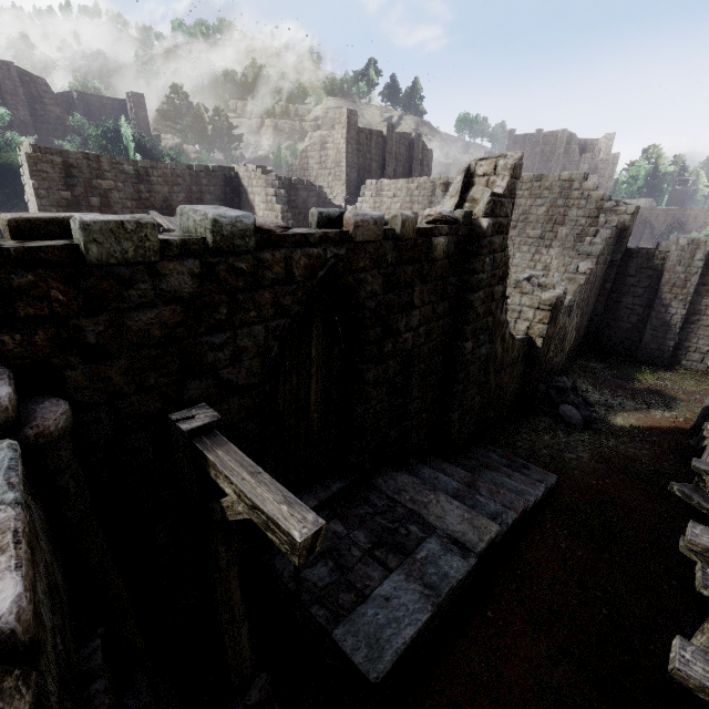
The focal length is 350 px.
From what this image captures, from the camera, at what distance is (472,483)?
7.66 meters

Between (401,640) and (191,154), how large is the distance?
9262 cm

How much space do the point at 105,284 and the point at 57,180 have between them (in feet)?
64.2

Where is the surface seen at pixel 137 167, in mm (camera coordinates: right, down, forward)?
(-11608, -10005, 19000)

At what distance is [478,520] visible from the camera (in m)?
6.15

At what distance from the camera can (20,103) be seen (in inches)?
1168

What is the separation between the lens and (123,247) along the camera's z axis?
112 inches

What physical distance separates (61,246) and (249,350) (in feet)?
6.38

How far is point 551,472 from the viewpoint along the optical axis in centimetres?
988

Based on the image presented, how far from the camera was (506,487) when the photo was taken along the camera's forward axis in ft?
25.9

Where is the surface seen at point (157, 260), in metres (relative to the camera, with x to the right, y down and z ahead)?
(-1.70, -0.81, 3.06)

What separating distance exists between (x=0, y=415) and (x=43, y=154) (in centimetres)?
2041

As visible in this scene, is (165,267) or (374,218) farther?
(374,218)

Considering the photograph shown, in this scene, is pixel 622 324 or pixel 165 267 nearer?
pixel 165 267

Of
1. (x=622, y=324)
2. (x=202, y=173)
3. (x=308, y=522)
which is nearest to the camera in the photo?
(x=308, y=522)

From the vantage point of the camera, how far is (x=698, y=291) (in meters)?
17.3

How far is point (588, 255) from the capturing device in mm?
16016

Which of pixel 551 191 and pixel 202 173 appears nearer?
pixel 551 191

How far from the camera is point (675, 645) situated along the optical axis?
377 centimetres

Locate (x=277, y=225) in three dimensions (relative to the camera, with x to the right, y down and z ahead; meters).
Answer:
(-0.87, -1.46, 4.00)

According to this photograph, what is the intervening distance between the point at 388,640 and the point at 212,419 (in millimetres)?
3799

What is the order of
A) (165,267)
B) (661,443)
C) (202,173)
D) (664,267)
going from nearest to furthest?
(165,267) → (661,443) → (664,267) → (202,173)

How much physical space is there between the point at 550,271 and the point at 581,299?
14.9 ft
